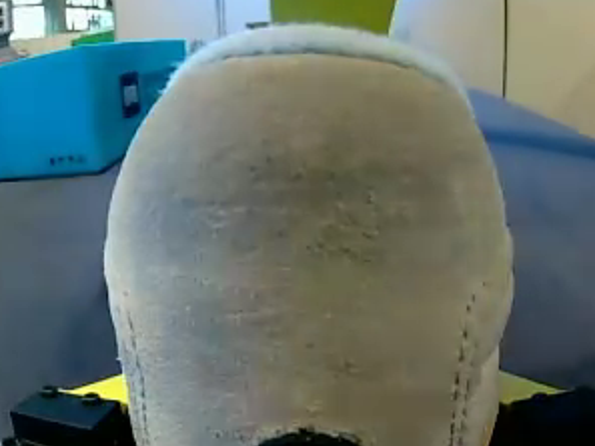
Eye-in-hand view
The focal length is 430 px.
the depth at the surface at (37, 271)?
Roughly 239 mm.

From the camera's point of view, which is nearer: the surface at (507, 217) or the surface at (499, 247)?
The closer one is the surface at (499, 247).

Please tell me the depth of the surface at (89, 243) as seen from the camera.
276 mm or so.

What's the distance to the surface at (539, 159) from the camera position?
409 mm.

Please determine how far apart the surface at (37, 271) and the surface at (587, 373) are.
approx 308 mm

What distance separates the surface at (539, 159) from the surface at (507, 217)?
Estimated: 185 mm.

the surface at (137, 27) further than 3000 mm from cam
Answer yes or no.
no

